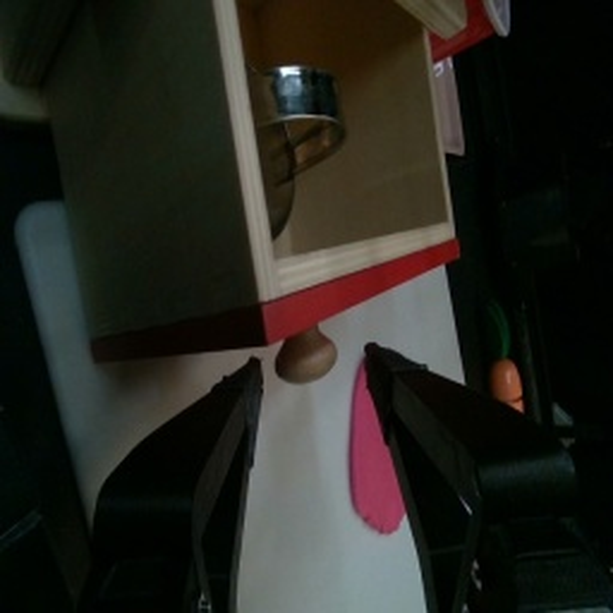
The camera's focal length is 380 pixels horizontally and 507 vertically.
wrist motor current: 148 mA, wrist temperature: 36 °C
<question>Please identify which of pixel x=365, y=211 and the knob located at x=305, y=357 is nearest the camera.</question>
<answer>Should be the knob located at x=305, y=357.</answer>
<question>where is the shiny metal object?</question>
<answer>it's inside the open wooden drawer.</answer>
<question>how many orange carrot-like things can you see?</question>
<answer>just one</answer>
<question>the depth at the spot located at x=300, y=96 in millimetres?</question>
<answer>124 millimetres or so.</answer>
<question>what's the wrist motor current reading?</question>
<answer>the wrist motor current is 148 mA.</answer>
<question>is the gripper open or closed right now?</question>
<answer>the gripper is open.</answer>
